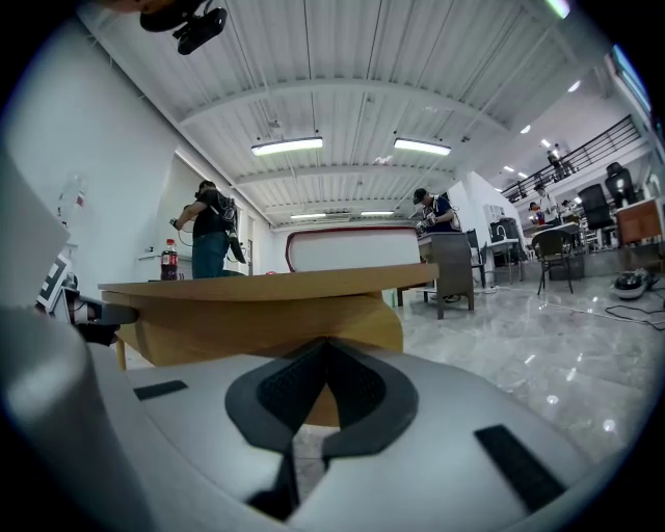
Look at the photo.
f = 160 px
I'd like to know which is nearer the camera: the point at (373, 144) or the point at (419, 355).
the point at (419, 355)
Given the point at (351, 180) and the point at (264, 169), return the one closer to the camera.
the point at (264, 169)
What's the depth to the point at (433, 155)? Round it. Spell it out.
two hundred eighty centimetres
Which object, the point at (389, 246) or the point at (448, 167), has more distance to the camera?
the point at (448, 167)
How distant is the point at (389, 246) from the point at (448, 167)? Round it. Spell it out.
four hundred ninety centimetres
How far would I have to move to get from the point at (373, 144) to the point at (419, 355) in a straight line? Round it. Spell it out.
three hundred forty-six centimetres
